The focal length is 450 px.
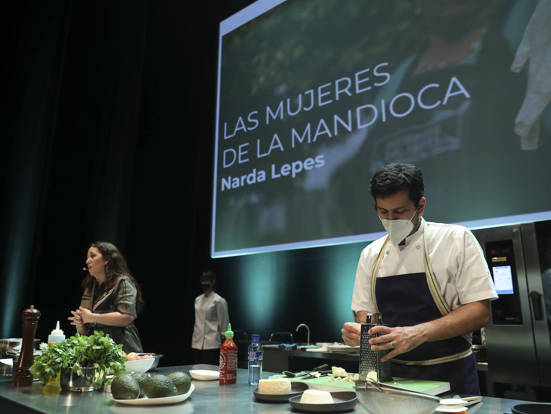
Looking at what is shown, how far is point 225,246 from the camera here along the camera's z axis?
14.0 ft

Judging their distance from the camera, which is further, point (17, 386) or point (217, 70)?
point (217, 70)

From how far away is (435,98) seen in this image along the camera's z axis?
3.10 metres

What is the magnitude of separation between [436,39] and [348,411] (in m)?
2.83

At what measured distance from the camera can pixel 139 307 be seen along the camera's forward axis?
9.03 ft

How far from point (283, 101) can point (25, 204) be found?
2.53m

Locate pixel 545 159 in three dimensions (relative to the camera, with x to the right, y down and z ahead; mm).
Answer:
(1566, -277, 2658)

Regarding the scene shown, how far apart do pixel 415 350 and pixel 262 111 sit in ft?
10.2

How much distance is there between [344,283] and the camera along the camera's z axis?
3860 millimetres

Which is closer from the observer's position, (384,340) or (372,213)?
(384,340)

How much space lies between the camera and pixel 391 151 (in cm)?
326

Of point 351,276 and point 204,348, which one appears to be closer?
point 351,276

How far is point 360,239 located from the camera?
3.32 meters

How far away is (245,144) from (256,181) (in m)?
0.41

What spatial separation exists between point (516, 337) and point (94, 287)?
2.46m

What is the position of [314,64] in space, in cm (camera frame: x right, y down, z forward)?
(34, -122, 388)

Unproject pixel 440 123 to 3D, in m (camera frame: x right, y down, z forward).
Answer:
(1.11, -0.56, 3.06)

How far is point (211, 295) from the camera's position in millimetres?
4628

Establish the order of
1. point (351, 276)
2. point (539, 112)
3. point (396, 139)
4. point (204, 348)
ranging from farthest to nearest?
point (204, 348) > point (351, 276) > point (396, 139) > point (539, 112)

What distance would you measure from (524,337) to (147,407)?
2.22 meters

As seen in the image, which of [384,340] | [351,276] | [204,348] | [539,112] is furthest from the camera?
[204,348]

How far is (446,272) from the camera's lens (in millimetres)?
1564

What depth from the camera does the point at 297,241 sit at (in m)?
3.72
